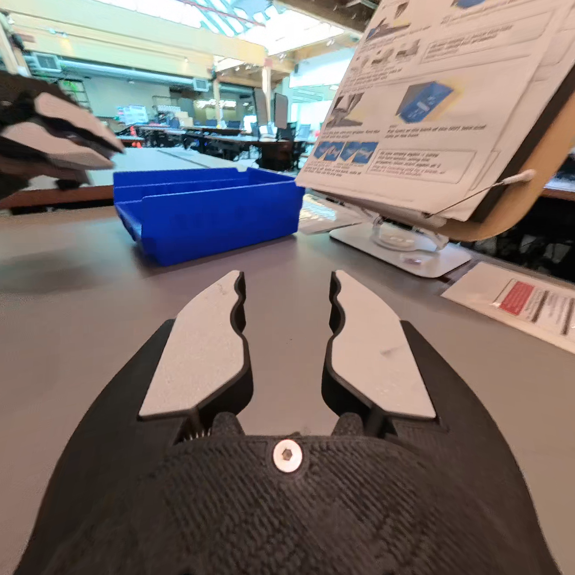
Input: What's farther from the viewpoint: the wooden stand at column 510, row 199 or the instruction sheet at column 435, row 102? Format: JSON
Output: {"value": "instruction sheet"}
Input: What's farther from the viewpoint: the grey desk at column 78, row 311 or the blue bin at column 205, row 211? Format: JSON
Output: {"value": "blue bin"}
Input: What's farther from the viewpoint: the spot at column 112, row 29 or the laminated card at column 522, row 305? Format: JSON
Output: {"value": "spot at column 112, row 29"}
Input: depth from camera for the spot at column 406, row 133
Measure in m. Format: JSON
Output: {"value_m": 0.331}
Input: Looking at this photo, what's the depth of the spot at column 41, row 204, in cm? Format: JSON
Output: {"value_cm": 53.5}
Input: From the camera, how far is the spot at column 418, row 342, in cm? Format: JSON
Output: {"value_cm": 8.2}
